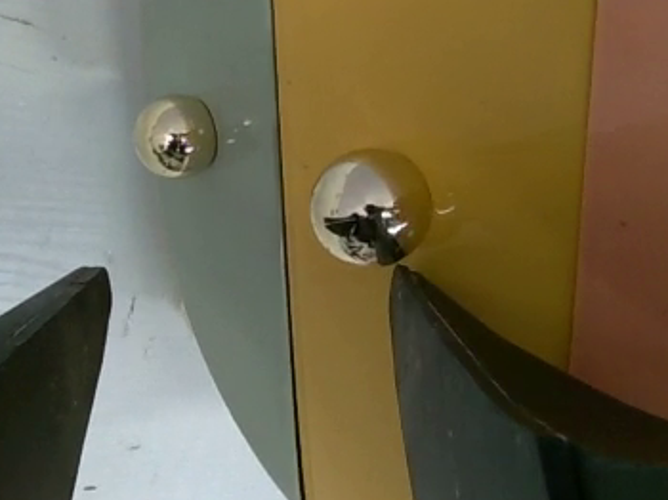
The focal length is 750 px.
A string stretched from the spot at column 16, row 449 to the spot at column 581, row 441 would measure 7.2 cm.
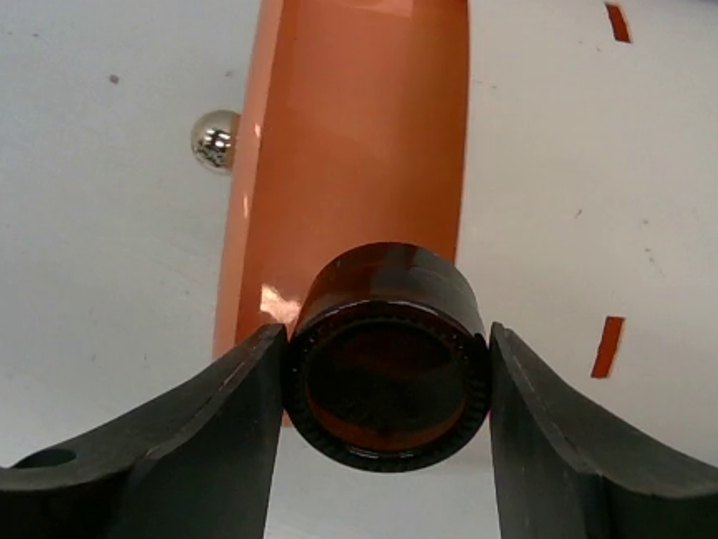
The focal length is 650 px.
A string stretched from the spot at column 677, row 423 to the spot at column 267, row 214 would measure 15.7 cm.
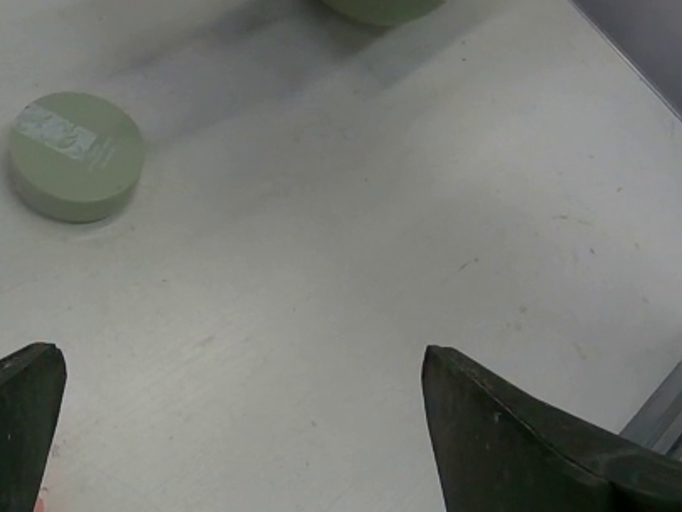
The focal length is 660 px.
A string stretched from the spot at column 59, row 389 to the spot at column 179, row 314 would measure 23.5 cm.
